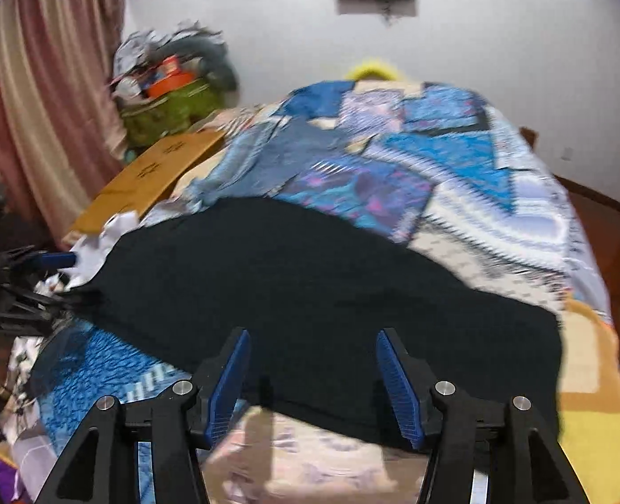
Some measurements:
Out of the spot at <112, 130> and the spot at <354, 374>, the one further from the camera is the spot at <112, 130>.
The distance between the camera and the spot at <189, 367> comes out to 158 mm.
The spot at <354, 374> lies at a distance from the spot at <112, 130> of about 1995 mm.
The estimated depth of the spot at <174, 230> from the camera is 316 mm.
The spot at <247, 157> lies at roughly 619 mm from the camera.
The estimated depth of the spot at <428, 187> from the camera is 359 mm.
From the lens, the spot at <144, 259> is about 260 mm away.
